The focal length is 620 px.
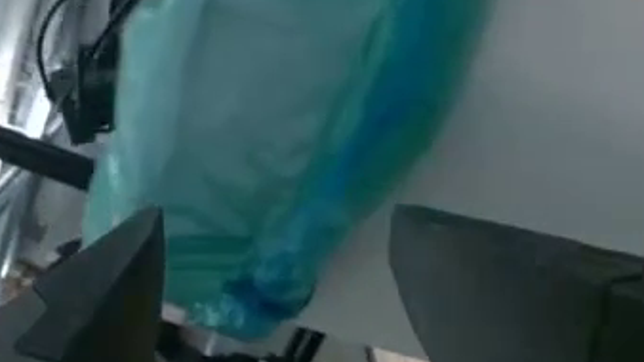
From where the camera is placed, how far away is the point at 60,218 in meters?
5.085

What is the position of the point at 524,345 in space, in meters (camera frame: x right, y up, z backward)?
(0.022, -0.018, -0.076)

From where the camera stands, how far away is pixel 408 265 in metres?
0.104

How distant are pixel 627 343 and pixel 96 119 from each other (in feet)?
1.820

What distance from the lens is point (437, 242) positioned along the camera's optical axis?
95 millimetres

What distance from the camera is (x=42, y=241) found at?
4983 mm

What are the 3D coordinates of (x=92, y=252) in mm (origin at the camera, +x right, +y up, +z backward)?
(-31, -10, -82)

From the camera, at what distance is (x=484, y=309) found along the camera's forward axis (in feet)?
0.272

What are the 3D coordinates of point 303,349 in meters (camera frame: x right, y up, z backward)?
(-0.032, -0.244, -0.935)

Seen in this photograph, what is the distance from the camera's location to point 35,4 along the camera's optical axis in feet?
15.252

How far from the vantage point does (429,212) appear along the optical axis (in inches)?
4.09

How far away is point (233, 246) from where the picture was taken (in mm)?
152

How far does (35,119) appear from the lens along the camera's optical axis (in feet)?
16.096
